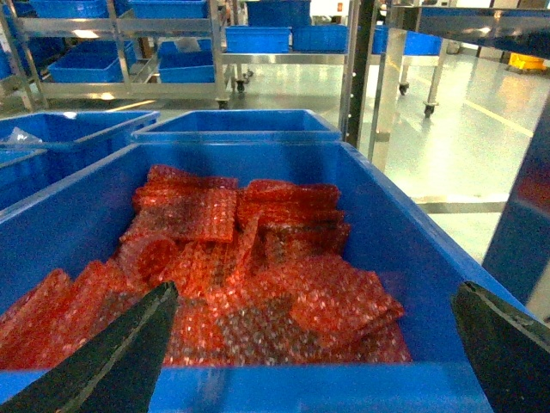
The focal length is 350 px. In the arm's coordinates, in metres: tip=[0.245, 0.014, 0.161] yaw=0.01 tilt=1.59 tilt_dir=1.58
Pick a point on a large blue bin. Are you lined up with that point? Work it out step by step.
Large blue bin: pixel (71, 224)
Where the gripper would land if it went straight down: (304, 397)
Error right in the image ≈ -0.222 m
Error up in the image ≈ 0.219 m
Image right, in the arm's axes = (cos(yaw), sin(yaw)) = (cos(0.01), sin(0.01)) = (1.000, 0.010)
Image up, in the arm's axes = (-sin(yaw), cos(yaw)) = (-0.010, 1.000)
Move = error right × image right + error up × image up = -0.222 × (1.000, 0.010) + 0.219 × (-0.010, 1.000) = (-0.224, 0.217) m
Target = tip + move = (0.245, 0.014) + (-0.224, 0.217) = (0.021, 0.231) m
Distance to move = √((-0.224)² + 0.217²) = 0.312 m
Lined up (within 0.02 m)? 0.312 ≥ 0.02, so no
